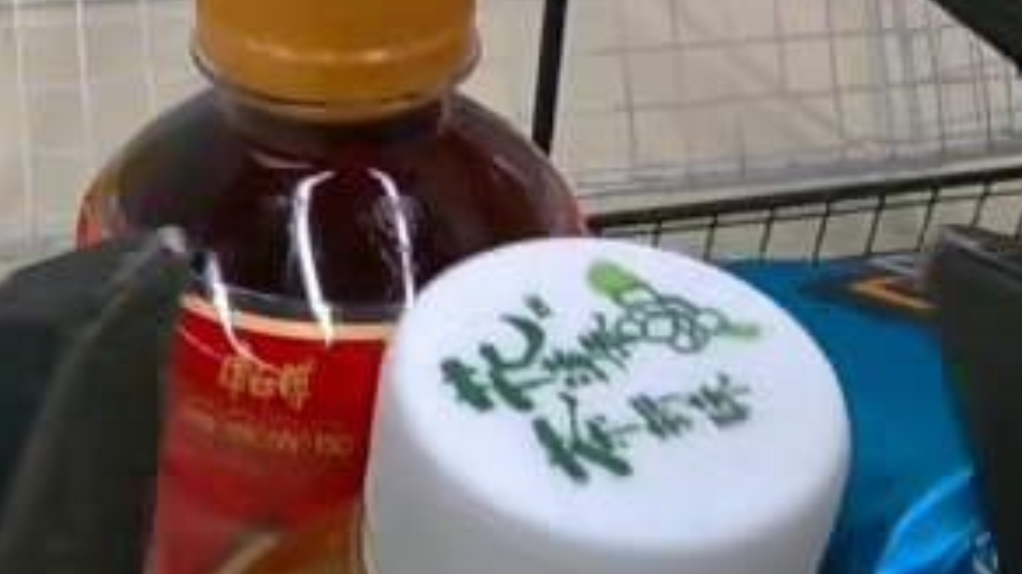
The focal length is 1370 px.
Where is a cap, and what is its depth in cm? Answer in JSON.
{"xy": [614, 428], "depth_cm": 7.9}
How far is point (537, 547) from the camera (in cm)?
7.4
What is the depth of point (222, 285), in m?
0.143
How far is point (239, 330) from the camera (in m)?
0.141
